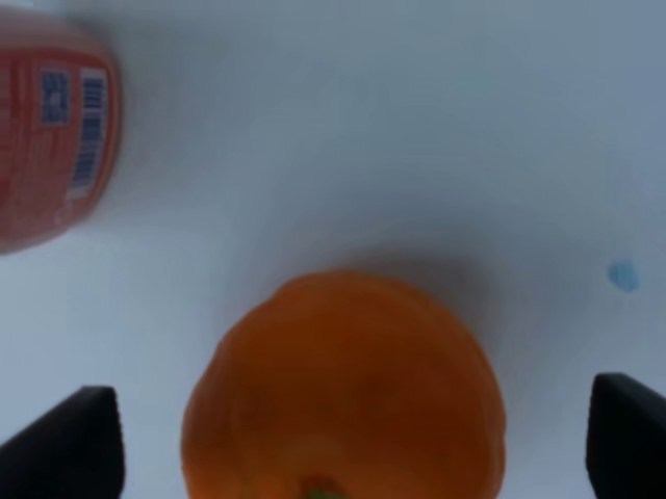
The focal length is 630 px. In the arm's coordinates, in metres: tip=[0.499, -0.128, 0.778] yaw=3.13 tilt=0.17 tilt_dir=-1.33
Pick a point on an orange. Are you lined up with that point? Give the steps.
Orange: pixel (343, 385)
Spot straight below the gripper: (355, 414)
Offset right in the picture ≈ -0.003 m
Offset up in the picture ≈ 0.005 m
Picture right, in the arm's axes = (cos(yaw), sin(yaw)) = (cos(3.13), sin(3.13)) = (-1.000, 0.012)
Picture up, in the arm's axes = (-sin(yaw), cos(yaw)) = (-0.012, -1.000)
Move = offset right × picture right + offset up × picture up = -0.003 × (-1.000, 0.012) + 0.005 × (-0.012, -1.000) = (0.003, -0.005) m
Goal = tip + move = (0.499, -0.128) + (0.003, -0.005) = (0.502, -0.133) m
Distance to move = √(0.003² + (-0.005)²) = 0.006 m
Lined up (within 0.02 m)? 0.006 < 0.02, so yes
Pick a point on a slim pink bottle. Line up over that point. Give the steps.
Slim pink bottle: pixel (52, 125)
Spot straight below the gripper: (355, 414)
Offset right in the picture ≈ -0.063 m
Offset up in the picture ≈ 0.054 m
Picture right, in the arm's axes = (cos(yaw), sin(yaw)) = (cos(3.13), sin(3.13)) = (-1.000, 0.012)
Picture up, in the arm's axes = (-sin(yaw), cos(yaw)) = (-0.012, -1.000)
Move = offset right × picture right + offset up × picture up = -0.063 × (-1.000, 0.012) + 0.054 × (-0.012, -1.000) = (0.062, -0.055) m
Goal = tip + move = (0.499, -0.128) + (0.062, -0.055) = (0.561, -0.183) m
Distance to move = √(0.062² + (-0.055)²) = 0.083 m
Lined up before moving (within 0.02 m)? 0.083 ≥ 0.02, so no
